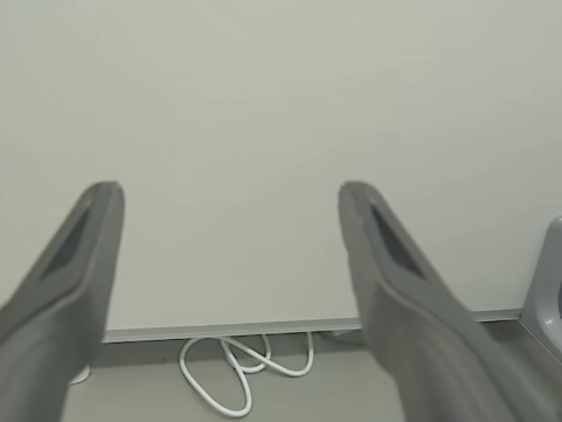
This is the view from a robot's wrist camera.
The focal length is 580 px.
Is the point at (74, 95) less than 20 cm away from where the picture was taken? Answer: No
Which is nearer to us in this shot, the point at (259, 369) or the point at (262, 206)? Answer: The point at (262, 206)
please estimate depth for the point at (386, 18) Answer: 63.3 cm
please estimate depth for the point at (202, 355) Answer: 84.8 cm
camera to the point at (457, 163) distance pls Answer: 74.8 cm
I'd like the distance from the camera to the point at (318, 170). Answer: 70.9 cm
